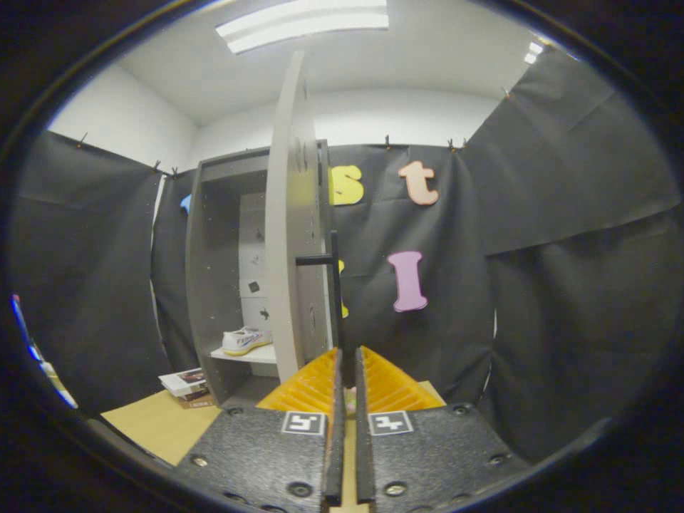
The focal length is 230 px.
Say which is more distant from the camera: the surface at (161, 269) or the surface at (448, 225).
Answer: The surface at (161, 269) is the more distant one.
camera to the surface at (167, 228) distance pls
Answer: It's roughly 25.8 inches from the lens.
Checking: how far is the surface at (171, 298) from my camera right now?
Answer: 24.8 inches or so.
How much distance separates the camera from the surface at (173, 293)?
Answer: Its depth is about 24.8 inches.
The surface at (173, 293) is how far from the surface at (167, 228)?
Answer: approx 10.4 inches
